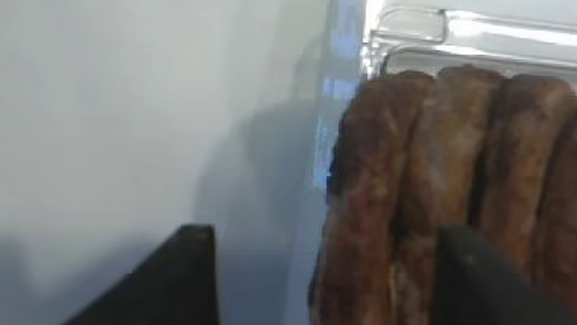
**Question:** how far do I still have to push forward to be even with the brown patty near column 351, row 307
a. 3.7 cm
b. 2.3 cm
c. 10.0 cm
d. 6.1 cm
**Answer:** a.

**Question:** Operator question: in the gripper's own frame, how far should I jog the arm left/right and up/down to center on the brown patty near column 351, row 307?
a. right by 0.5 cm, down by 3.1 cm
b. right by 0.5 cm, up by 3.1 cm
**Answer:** a.

